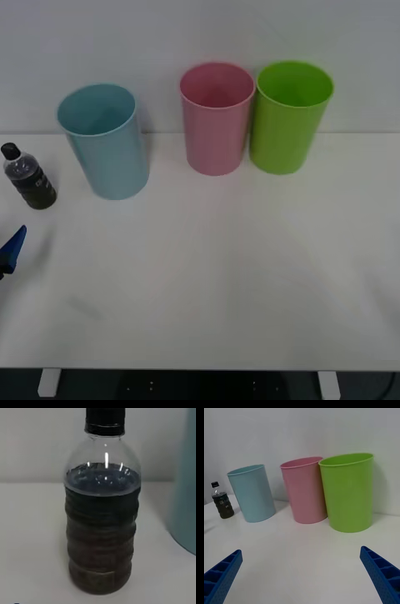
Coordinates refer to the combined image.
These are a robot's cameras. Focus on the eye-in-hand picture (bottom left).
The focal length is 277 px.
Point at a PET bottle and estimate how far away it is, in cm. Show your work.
Location: (102, 496)
Edge pixels: (65, 496), (138, 496)
Apparent span = 138 - 65 = 73 px
Real span ≈ 6.3 cm
Depth = focal length · real span / apparent span = 277 · 6.3 / 73 = 23.9 cm
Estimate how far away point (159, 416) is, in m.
0.45
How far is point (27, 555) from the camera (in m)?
0.33
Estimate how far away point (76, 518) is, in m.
0.24
